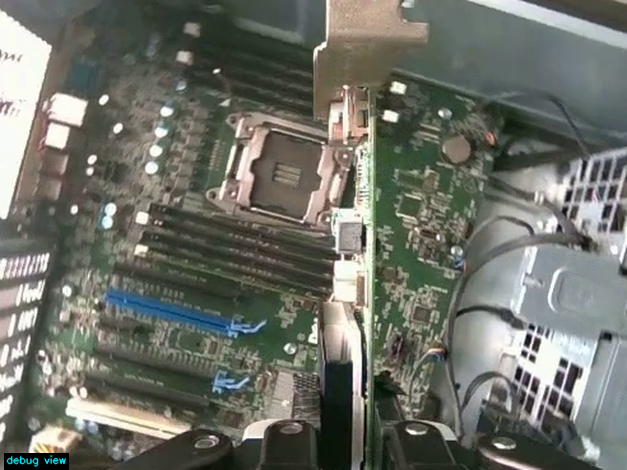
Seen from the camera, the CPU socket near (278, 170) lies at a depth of 36.0cm.
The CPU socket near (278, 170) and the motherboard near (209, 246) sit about 7.3cm from each other.
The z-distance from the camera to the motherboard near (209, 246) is 35.9cm.
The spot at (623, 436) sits 29.1cm from the camera.
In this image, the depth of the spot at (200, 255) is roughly 35.9cm.
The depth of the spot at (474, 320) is 37.8cm.
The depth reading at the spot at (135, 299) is 35.3cm.
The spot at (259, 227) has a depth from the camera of 36.0cm.
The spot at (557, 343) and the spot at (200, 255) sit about 25.3cm from each other.
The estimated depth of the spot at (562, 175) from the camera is 38.5cm.
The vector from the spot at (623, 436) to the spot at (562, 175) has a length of 19.1cm.
